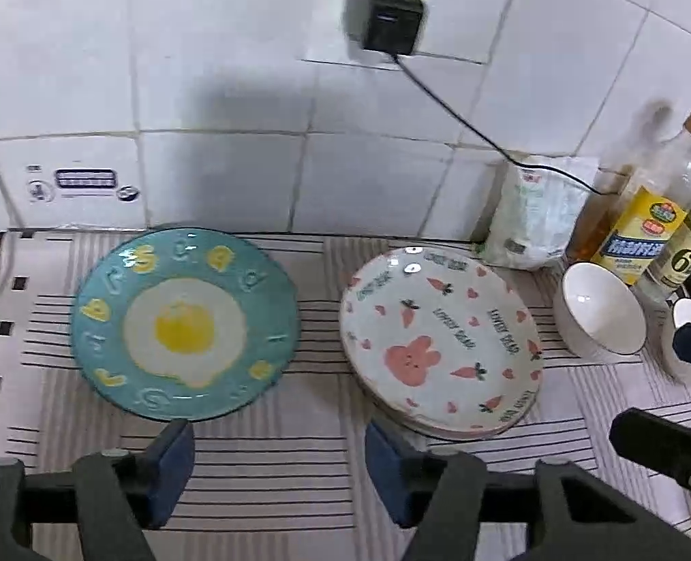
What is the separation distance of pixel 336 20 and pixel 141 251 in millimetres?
281

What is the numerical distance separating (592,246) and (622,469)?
280 mm

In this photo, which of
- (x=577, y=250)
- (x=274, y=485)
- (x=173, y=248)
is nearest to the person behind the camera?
(x=274, y=485)

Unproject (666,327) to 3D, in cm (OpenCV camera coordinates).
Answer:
(41.0, 4.8, 55.4)

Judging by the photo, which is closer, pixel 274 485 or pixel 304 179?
pixel 274 485

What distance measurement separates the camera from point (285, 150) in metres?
0.49

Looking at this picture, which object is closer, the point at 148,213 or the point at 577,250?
the point at 148,213

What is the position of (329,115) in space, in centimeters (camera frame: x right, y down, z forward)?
(-1.2, -15.6, 46.7)

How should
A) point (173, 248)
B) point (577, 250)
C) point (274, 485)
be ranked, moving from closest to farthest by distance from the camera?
1. point (274, 485)
2. point (173, 248)
3. point (577, 250)

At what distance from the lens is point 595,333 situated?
0.54m

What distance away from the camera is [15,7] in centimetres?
31.3

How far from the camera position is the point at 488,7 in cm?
39.8

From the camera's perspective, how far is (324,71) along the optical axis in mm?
431

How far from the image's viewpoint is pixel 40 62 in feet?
1.18

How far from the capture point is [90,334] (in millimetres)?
401

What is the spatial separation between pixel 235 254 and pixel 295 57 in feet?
0.64

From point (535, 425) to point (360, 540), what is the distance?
214mm

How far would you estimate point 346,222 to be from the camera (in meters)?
0.56

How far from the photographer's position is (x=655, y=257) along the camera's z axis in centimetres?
56.0

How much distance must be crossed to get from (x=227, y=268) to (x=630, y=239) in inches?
18.19

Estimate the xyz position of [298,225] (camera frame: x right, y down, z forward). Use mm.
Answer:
(-51, -60, 554)

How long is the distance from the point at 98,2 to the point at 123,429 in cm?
35.1

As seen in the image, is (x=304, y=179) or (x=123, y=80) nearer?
(x=123, y=80)
